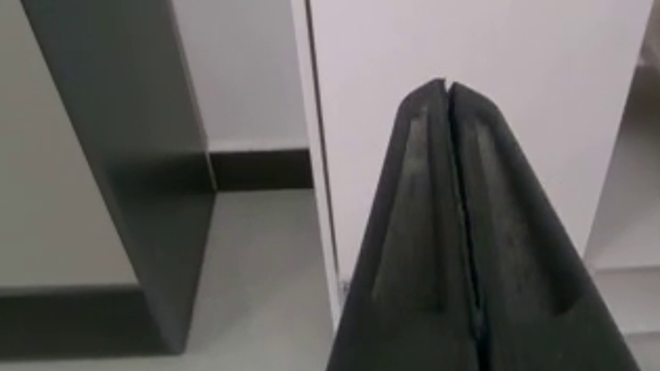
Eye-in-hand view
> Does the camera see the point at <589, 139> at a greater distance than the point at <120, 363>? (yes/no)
no
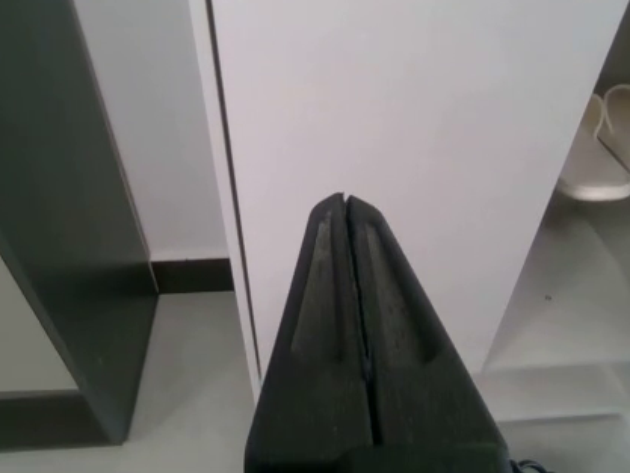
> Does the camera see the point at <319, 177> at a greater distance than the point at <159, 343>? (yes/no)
no
